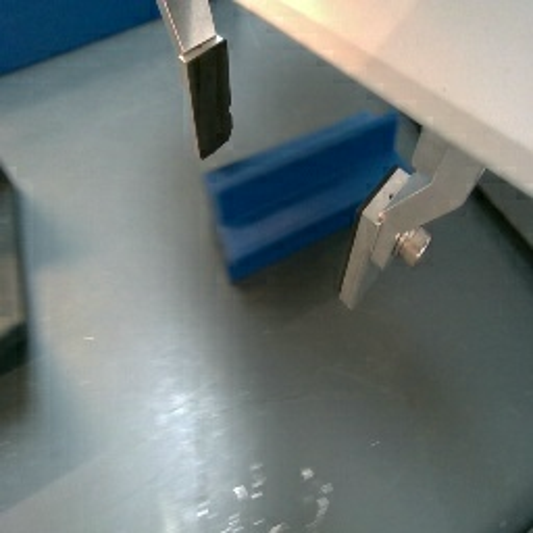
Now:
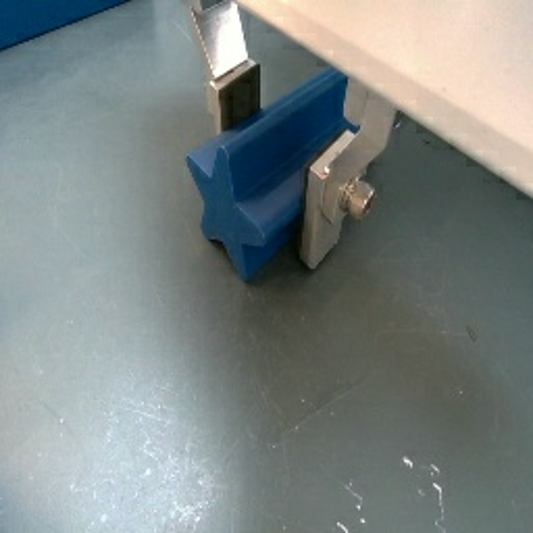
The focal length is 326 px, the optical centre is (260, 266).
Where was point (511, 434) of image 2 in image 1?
[405, 493]
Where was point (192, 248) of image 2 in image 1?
[202, 246]
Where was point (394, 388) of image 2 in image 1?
[319, 415]
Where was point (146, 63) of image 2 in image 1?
hidden
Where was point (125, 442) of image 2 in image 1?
[122, 369]
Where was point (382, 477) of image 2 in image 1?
[283, 473]
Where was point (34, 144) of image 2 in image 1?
[116, 126]
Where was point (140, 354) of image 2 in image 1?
[145, 314]
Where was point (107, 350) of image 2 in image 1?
[126, 303]
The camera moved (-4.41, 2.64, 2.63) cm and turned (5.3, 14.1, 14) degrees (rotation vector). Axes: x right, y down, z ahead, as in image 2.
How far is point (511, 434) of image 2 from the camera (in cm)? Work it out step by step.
Match in image 1: (405, 493)
Lens distortion: small, but non-square pixels can throw off triangulation
Depth by eye ≈ 11.2 cm
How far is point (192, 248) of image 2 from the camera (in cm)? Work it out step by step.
Match in image 1: (202, 246)
Lens distortion: small
Without the rotation = (202, 246) rotated by (-5.3, -14.1, -14) degrees = (115, 302)
Shift in x = 115 − 192 = -77 px
Pixels from centre = 115 − 260 = -145 px
Depth = (focal length × move right − pixels from centre × move ahead) ÷ shift = (326 × (-4.41) − (-145) × 2.63) ÷ (-77) = (-1437.66 − (-381.35)) ÷ (-77) = -1056.31 ÷ (-77) = 13.7 cm
